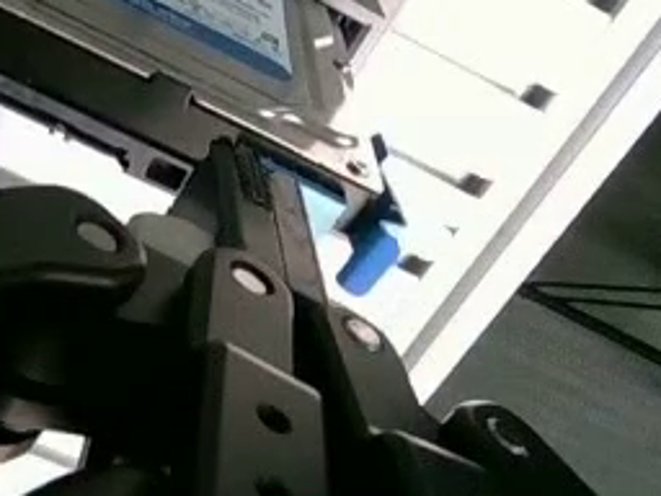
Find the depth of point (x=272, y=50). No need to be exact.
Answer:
It's roughly 10 in from the lens.
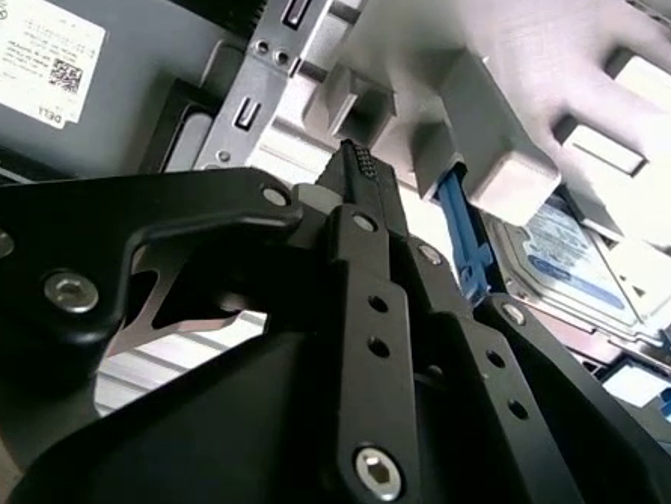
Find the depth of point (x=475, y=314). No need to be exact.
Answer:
It's roughly 5 in from the lens.
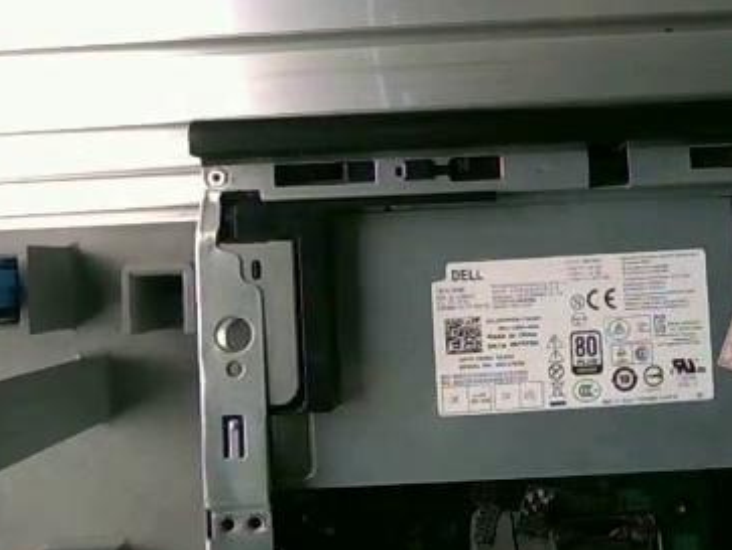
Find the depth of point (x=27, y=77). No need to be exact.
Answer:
It's roughly 16 in from the lens.
